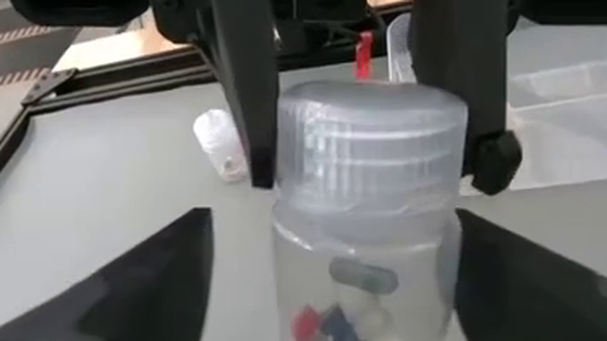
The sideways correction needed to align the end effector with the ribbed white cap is 4mm to the right.
